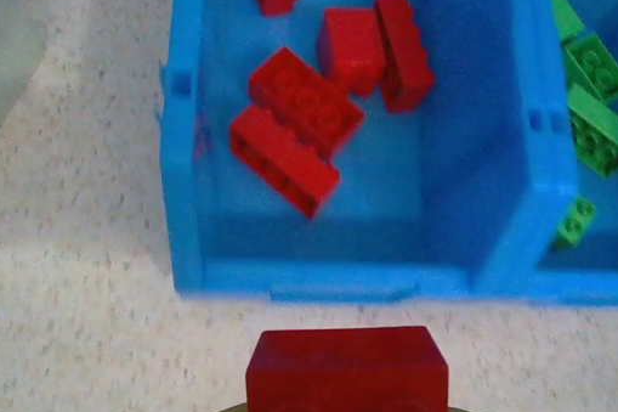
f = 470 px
I want the one farther from the camera, the red rectangular plastic brick seen at (268, 148) or the red lego seen at (347, 407).
Answer:
The red rectangular plastic brick.
What distance separates the green plastic brick seen at (593, 67) from the camera? Roughly is fine.
Answer:
13 in.
